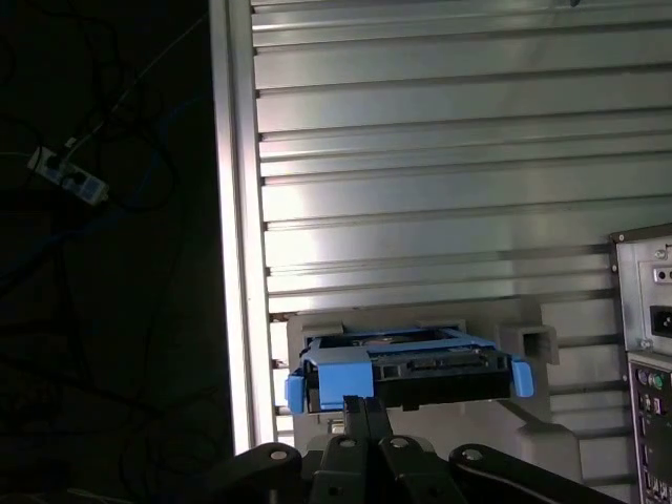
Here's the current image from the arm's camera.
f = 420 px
closer: pixel (x=630, y=145) or pixel (x=14, y=228) - Pixel (x=630, y=145).
closer: pixel (x=102, y=335) or pixel (x=624, y=49) - Pixel (x=624, y=49).
pixel (x=108, y=40) compared to pixel (x=576, y=39), nearer - Pixel (x=576, y=39).
pixel (x=205, y=33) depth - 1221 millimeters.
